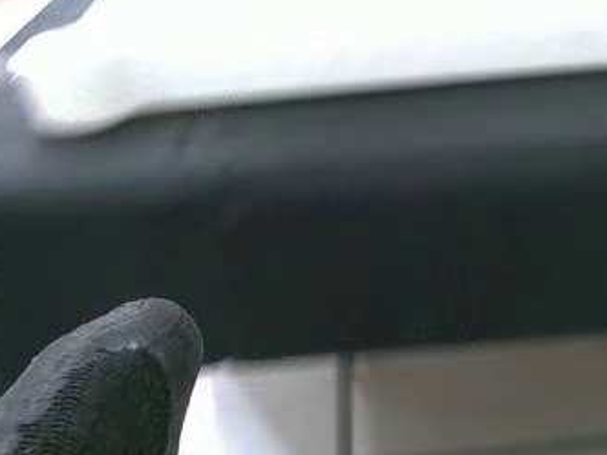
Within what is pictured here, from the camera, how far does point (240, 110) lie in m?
0.39

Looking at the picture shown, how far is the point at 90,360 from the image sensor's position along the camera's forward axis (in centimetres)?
8.1

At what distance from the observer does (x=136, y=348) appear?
85 millimetres

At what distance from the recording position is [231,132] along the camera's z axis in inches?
14.70

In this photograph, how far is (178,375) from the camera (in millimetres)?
92
